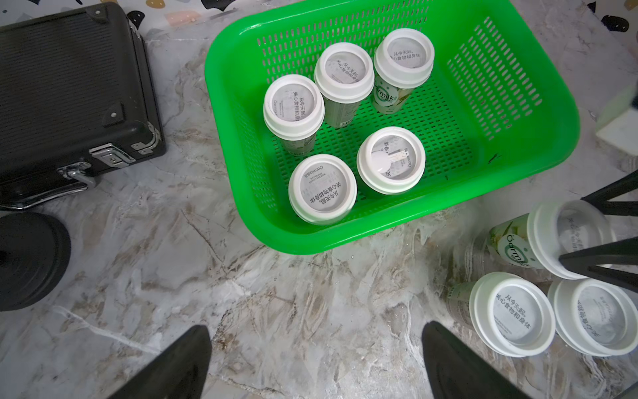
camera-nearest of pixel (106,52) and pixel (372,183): pixel (372,183)
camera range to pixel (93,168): 28.6 centimetres
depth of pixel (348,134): 32.8 centimetres
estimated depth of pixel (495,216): 30.8 centimetres
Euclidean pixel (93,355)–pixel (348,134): 40.6 centimetres
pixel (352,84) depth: 24.9 centimetres
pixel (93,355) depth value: 25.7 centimetres
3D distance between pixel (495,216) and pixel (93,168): 53.6 centimetres
